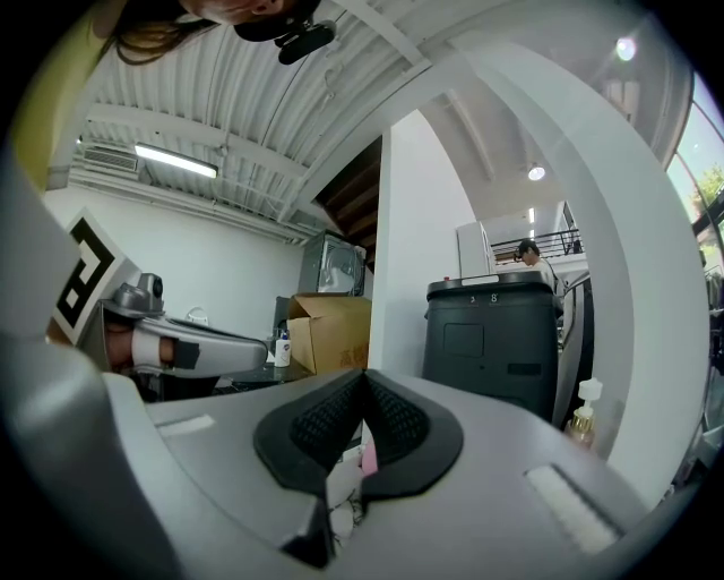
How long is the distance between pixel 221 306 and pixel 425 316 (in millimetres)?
3048

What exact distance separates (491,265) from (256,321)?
357.9cm

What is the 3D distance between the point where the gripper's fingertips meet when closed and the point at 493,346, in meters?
0.614

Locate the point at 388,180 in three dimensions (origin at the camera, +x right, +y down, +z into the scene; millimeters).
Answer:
(151, -662, 963)

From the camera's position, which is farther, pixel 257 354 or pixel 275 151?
pixel 275 151

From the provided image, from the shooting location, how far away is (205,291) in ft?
7.104

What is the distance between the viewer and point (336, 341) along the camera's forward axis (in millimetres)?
864

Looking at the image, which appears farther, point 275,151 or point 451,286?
point 275,151

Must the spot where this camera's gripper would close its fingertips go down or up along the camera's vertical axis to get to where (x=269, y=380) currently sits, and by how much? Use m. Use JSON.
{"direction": "down", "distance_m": 0.338}

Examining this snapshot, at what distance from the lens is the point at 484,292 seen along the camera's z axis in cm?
55.2

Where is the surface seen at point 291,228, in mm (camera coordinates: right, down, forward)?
(-1303, -1041, 2827)

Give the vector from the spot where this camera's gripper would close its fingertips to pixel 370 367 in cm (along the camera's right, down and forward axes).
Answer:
(3.7, 34.3, 68.4)

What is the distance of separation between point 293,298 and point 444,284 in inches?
36.91

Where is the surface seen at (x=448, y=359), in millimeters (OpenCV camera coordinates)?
(330, 286, 602)

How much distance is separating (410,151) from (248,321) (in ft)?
10.684

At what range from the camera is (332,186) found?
6.930 feet

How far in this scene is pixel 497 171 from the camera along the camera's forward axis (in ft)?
13.332

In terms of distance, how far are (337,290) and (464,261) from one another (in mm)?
1308

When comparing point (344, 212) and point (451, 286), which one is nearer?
point (451, 286)

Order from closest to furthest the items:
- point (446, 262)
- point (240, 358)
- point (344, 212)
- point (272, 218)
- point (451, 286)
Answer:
point (240, 358)
point (451, 286)
point (446, 262)
point (344, 212)
point (272, 218)

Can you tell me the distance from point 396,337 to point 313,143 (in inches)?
79.48

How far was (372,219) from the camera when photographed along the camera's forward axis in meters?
2.135

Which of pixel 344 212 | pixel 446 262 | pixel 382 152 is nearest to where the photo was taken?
pixel 382 152

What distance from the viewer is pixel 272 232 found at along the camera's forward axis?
2.888 metres

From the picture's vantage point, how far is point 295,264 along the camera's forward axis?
10.748ft

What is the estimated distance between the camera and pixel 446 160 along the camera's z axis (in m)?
2.018

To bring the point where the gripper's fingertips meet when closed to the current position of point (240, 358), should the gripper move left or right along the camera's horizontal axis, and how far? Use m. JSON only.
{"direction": "left", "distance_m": 0.093}
